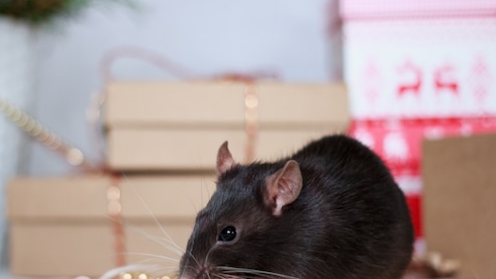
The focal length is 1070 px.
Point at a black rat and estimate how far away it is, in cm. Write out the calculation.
Position in the image: (299, 227)
Edge pixels: (184, 254), (406, 205)
Span in pixels = √((406 - 184)² + (254 - 205)²) = 227 px
True span ≈ 13.0 cm
Depth = focal length · true span / span in pixels = 1070 · 13.0 / 227 = 61.3 cm
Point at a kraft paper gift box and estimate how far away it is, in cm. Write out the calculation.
Position in the image: (215, 121)
Edge pixels: (106, 129), (346, 111)
Span in pixels = √((346 - 106)² + (129 - 111)²) = 241 px
True span ≈ 17.9 cm
Depth = focal length · true span / span in pixels = 1070 · 17.9 / 241 = 79.5 cm
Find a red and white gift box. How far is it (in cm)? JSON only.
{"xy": [421, 63], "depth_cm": 81.7}
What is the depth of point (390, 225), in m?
0.63
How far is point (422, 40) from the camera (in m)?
0.82
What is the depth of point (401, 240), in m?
0.64
